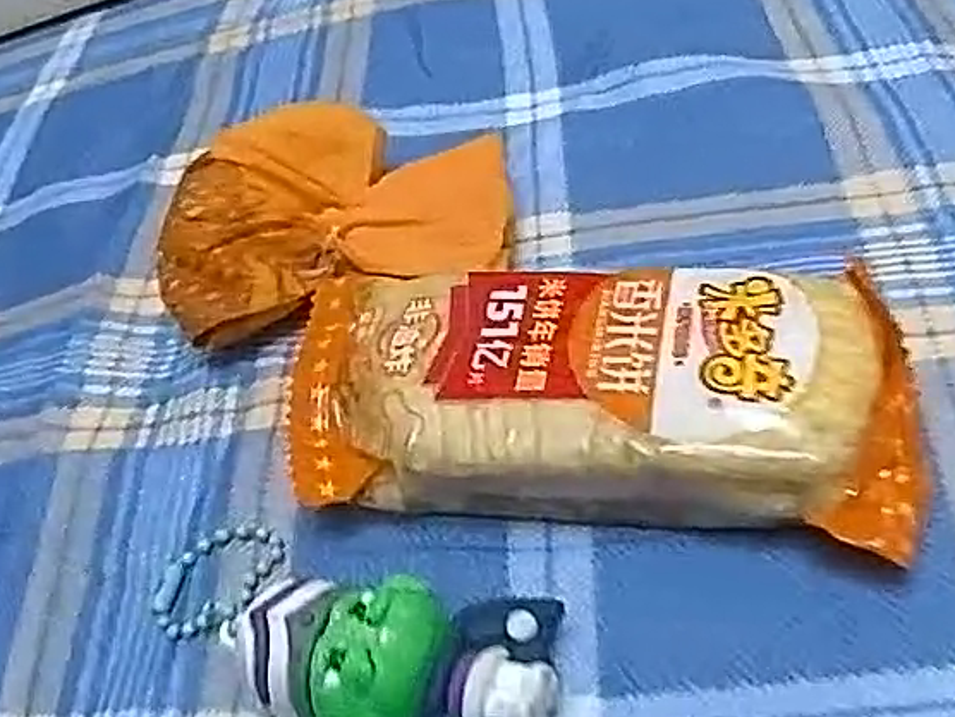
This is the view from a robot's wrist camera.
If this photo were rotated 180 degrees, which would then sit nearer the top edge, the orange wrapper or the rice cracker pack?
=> the rice cracker pack
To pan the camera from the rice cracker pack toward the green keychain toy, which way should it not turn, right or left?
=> right
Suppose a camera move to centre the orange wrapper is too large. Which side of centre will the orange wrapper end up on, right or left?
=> right
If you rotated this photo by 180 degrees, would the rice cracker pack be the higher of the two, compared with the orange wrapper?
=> yes
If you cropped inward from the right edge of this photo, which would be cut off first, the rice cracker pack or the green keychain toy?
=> the rice cracker pack
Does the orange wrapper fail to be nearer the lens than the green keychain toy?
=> yes
